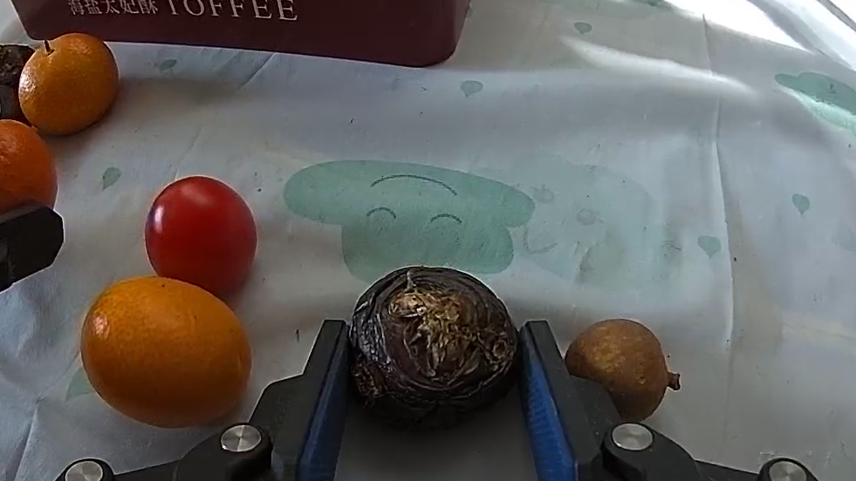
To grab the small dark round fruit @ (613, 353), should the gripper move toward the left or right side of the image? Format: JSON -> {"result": "right"}
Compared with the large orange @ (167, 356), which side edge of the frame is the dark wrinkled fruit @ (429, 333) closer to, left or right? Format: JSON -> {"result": "right"}
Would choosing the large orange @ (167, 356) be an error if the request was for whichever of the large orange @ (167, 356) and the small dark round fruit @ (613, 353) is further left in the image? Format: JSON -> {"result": "no"}
